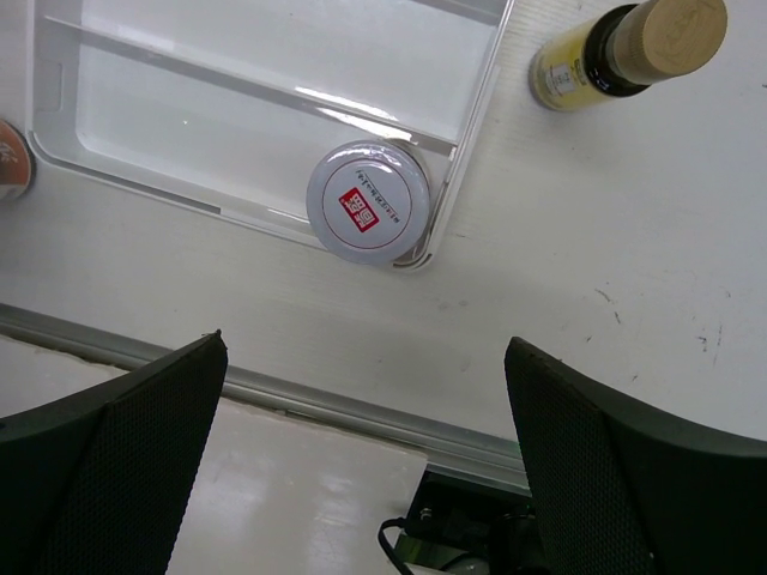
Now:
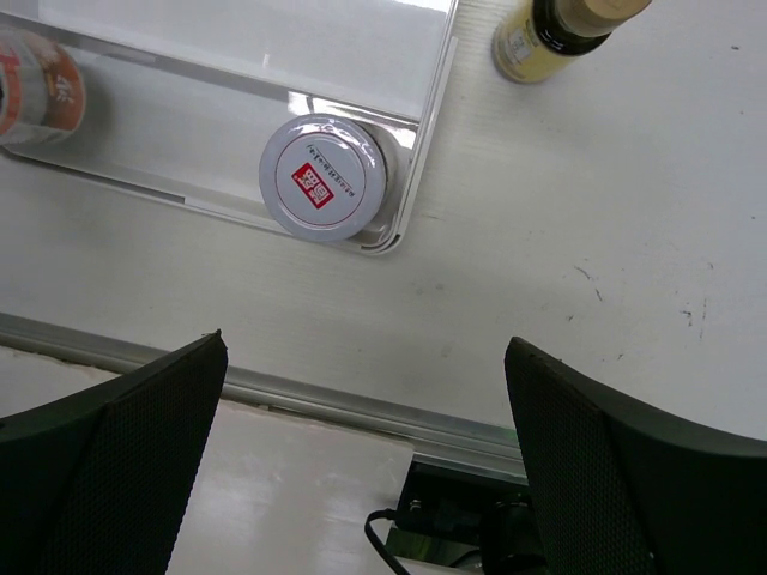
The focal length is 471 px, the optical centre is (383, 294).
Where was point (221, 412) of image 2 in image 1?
[236, 415]
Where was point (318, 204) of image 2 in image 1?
[362, 227]
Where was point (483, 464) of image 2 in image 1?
[494, 475]
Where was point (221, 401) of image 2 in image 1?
[236, 404]
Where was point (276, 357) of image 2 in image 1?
[296, 364]
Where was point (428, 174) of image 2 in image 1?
[458, 194]
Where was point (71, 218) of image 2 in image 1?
[100, 220]
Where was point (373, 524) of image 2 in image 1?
[386, 532]
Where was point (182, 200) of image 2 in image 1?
[214, 208]
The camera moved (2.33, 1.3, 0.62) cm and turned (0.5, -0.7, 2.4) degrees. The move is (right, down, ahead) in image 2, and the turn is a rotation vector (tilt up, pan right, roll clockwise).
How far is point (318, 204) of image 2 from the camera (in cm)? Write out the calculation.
Match in image 1: (362, 227)
Lens distortion: small
Corrected for the turn = (362, 227) rotated by (-0.5, 0.7, -2.4) degrees = (365, 232)
Shift in x = 365 - 318 = 47 px
Pixels from centre = 365 - 383 = -18 px
Depth = (focal length · move right - pixels from centre · move ahead) / shift = (471 · 2.33 - (-18) · 0.62) / 47 = (1097.43 - (-11.16)) / 47 = 1108.59 / 47 = 23.6 cm
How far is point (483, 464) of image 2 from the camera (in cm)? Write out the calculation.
Match in image 1: (494, 475)
Lens distortion: small
Corrected for the turn = (494, 475) rotated by (-0.5, 0.7, -2.4) degrees = (508, 475)
Shift in x = 508 - 483 = 25 px
Pixels from centre = 508 - 383 = 125 px
Depth = (focal length · move right - pixels from centre · move ahead) / shift = (471 · 2.33 - 125 · 0.62) / 25 = (1097.43 - 77.5) / 25 = 1019.93 / 25 = 40.8 cm
